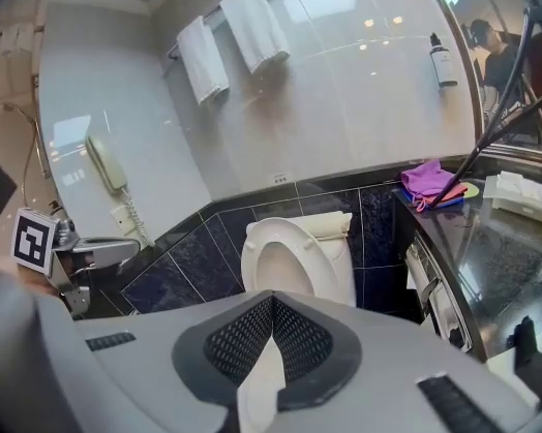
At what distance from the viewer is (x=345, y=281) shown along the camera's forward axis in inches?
21.08

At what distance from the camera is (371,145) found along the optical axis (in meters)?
0.429

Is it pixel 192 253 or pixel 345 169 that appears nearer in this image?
pixel 345 169

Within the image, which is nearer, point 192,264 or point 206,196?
point 192,264

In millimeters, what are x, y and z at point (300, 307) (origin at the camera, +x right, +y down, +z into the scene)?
(17, 54, 85)

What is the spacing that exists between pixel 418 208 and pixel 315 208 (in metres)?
0.361

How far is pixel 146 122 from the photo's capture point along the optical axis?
1.619ft

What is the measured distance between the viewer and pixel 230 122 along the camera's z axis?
0.560 metres

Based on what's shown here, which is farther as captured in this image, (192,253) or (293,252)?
(192,253)

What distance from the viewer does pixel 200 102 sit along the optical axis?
460mm

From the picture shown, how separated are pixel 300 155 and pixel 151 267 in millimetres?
691

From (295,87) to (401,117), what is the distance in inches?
14.05

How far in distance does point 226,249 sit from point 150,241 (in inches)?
17.74

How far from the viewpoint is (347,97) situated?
0.386 m

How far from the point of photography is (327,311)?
7.5cm

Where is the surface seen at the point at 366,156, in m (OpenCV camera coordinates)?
(0.320, -0.200, 0.453)

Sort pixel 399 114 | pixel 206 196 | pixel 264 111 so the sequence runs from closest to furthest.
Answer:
pixel 399 114, pixel 264 111, pixel 206 196

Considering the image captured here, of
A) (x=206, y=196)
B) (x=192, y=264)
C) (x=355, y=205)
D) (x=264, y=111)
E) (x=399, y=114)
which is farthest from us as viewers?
(x=206, y=196)

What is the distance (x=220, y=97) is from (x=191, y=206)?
0.492 meters

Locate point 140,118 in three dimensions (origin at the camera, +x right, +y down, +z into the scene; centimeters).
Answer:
(-53.9, -39.8, 46.7)

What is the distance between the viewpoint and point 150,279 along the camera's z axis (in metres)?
0.479

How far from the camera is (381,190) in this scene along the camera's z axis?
486mm

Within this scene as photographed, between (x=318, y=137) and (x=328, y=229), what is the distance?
1.053ft
